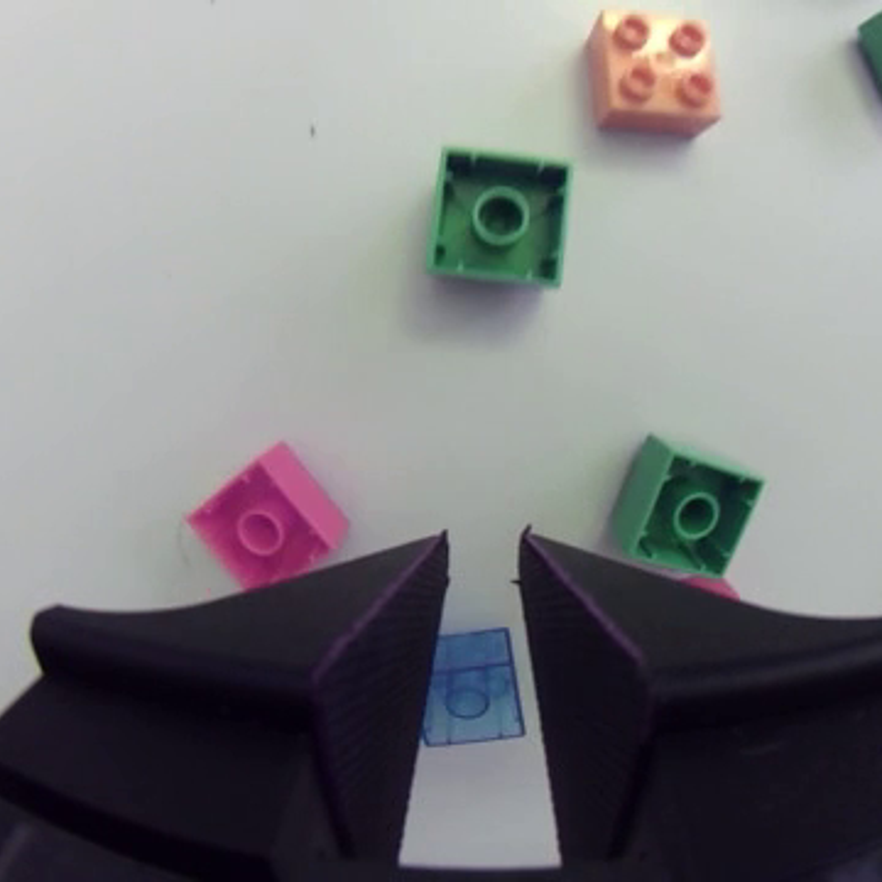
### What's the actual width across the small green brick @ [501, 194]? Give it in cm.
3.0

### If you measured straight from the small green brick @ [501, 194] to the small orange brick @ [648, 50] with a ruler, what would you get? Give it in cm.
5.7

